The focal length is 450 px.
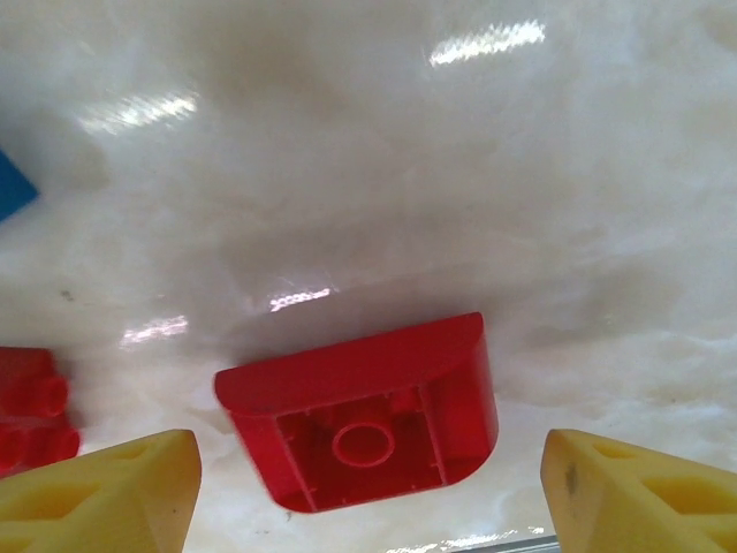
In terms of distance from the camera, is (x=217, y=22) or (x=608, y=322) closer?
(x=217, y=22)

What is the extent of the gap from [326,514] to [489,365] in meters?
0.069

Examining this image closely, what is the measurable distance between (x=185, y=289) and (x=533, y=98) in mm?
84

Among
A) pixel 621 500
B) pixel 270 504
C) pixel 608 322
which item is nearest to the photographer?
pixel 621 500

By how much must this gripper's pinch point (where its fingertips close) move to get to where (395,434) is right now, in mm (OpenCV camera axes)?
(5, -1, 9)

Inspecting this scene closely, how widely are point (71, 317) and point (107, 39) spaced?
6.1cm

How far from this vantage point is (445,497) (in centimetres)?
13.6

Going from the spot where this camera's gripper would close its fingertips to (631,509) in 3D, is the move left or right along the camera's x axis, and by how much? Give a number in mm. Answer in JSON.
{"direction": "right", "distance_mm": 37}

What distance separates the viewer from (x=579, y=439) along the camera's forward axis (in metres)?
0.083

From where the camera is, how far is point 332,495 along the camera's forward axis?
0.347 feet

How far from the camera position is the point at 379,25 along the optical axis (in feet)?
0.268

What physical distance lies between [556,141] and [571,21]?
0.070 feet

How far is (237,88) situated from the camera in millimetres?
85

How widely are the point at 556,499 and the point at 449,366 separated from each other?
1.28 inches

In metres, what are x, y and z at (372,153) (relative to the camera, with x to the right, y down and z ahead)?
(0.001, -0.026, 0.091)

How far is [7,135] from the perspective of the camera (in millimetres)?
87

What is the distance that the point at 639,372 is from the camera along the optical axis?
0.389 ft

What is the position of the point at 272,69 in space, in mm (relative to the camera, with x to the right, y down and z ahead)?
(-18, -39, 84)

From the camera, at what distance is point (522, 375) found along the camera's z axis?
0.384 ft

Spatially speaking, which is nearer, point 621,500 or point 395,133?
point 621,500

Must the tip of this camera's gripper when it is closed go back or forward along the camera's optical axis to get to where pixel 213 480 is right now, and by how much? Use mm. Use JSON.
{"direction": "forward", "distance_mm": 36}

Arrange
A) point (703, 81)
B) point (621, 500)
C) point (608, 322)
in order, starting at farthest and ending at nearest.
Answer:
point (608, 322)
point (703, 81)
point (621, 500)

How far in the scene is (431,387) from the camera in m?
0.095

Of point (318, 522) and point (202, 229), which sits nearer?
point (202, 229)

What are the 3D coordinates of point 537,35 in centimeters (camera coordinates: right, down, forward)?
(3.1, -4.6, 8.3)

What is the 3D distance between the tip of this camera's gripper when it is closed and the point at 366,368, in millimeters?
17

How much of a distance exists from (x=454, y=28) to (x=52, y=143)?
0.264 ft
